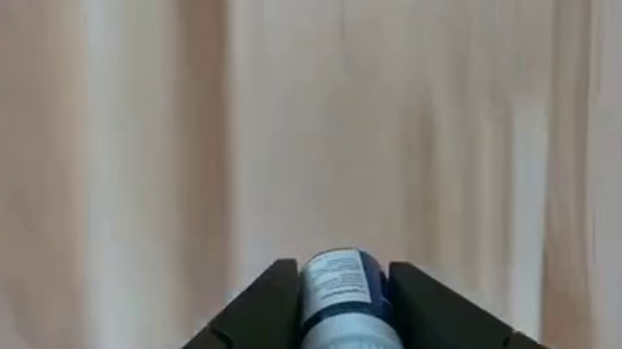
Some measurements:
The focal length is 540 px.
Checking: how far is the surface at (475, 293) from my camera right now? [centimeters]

About 15.0 centimeters from the camera.

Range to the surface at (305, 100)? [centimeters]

Somewhere near 14.8 centimeters.

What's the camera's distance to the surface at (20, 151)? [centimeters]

15.4 centimeters, roughly.

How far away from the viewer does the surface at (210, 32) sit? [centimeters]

14.7 centimeters or so.

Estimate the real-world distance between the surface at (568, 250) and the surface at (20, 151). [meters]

Roughly 0.158 meters in a straight line.

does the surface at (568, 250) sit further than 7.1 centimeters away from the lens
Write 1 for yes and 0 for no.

1

